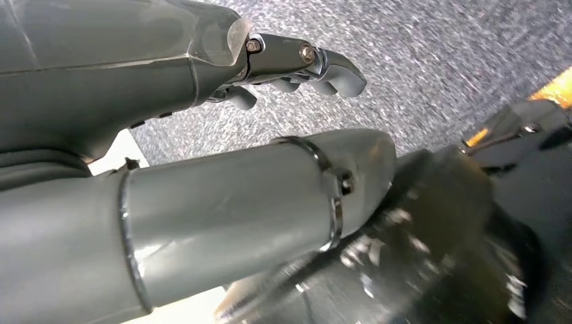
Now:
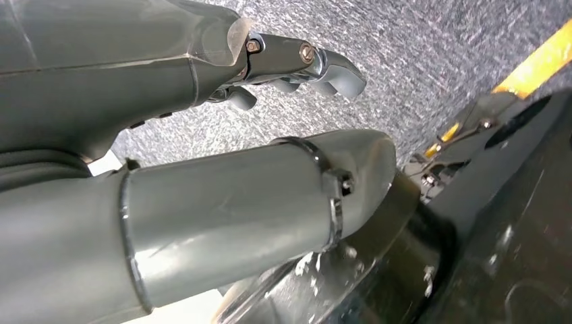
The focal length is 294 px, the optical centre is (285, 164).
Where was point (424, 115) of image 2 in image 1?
[451, 116]
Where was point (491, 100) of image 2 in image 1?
[528, 108]
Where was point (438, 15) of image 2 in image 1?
[481, 11]
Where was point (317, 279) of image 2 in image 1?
[370, 274]
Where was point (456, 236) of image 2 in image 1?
[538, 241]
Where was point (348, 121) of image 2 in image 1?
[368, 115]
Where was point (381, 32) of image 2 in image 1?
[415, 24]
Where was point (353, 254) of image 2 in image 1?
[424, 248]
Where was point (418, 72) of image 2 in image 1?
[450, 70]
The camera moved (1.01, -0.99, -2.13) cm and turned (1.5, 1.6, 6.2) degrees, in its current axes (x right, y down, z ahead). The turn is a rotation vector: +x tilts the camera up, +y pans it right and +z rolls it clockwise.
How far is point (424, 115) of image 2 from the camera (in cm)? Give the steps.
Same point in image 1: (451, 116)
Lens distortion: small
With the camera's turn undone = (451, 116) rotated by (-1.5, -1.6, -6.2) degrees = (434, 108)
Shift in x = 434 - 424 = 10 px
Pixels from centre = 434 - 285 = 149 px
Depth = (focal length * move right - pixels from centre * move ahead) / shift = (294 * 1.01 - 149 * (-2.13)) / 10 = (296.94 - (-317.37)) / 10 = 614.31 / 10 = 61.4 cm
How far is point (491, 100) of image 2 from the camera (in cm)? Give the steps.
Same point in image 1: (528, 108)
Lens distortion: small
With the camera's turn undone = (528, 108) rotated by (-1.5, -1.6, -6.2) degrees = (506, 92)
Shift in x = 506 - 491 = 15 px
Pixels from centre = 506 - 285 = 221 px
Depth = (focal length * move right - pixels from centre * move ahead) / shift = (294 * 1.01 - 221 * (-2.13)) / 15 = (296.94 - (-470.73)) / 15 = 767.67 / 15 = 51.2 cm
